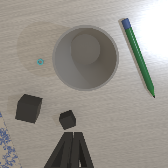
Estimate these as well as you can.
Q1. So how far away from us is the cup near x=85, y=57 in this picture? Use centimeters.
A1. 29.1 cm

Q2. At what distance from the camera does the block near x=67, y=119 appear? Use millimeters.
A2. 308 mm

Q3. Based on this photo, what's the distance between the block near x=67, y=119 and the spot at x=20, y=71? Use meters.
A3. 0.118 m

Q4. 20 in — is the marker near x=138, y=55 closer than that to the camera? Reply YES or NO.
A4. YES

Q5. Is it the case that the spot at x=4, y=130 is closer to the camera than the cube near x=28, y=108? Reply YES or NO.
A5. NO

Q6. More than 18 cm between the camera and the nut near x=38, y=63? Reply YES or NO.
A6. YES

